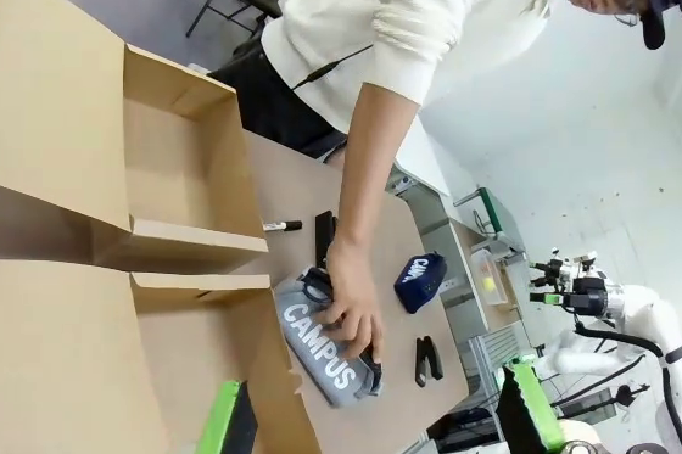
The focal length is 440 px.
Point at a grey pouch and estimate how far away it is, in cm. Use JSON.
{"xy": [345, 381], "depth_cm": 65.8}
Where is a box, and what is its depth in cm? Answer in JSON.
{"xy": [95, 365], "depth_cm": 27.4}
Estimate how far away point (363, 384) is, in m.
0.675
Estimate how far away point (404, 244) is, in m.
1.153
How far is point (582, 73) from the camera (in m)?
2.910
